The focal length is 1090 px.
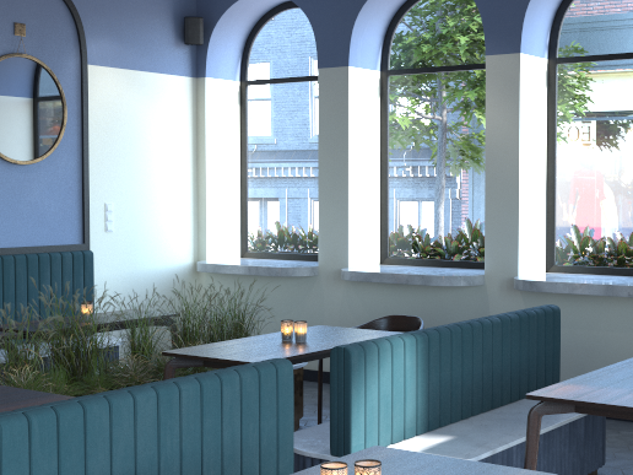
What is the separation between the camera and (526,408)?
5936 millimetres

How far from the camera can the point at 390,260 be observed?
944cm

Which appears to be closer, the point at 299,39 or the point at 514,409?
the point at 514,409

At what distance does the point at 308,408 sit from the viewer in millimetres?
8258

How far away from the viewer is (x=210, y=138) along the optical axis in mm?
10115

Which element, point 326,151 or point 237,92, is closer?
point 326,151

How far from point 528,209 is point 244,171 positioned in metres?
3.18

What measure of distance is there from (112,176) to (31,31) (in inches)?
54.5

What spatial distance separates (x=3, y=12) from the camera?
8.44m

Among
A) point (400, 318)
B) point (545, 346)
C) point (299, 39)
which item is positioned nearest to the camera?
point (545, 346)

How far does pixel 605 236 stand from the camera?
8.25 metres

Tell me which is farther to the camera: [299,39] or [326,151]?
[299,39]

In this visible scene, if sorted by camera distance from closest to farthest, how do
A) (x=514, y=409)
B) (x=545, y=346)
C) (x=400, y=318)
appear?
(x=514, y=409)
(x=545, y=346)
(x=400, y=318)

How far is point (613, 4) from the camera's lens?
8150mm

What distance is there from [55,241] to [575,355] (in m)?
4.20

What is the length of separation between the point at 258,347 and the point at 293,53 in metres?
4.50

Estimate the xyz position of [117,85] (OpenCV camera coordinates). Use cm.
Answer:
(-168, -129, 935)

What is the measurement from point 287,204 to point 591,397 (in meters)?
5.78

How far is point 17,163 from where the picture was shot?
8.54 m

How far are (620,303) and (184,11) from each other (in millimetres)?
4786

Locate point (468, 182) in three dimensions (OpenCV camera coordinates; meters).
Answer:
(1.26, -0.46, 8.97)

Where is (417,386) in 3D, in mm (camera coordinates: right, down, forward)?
(493, 722, 5268)

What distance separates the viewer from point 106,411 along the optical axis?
3700mm
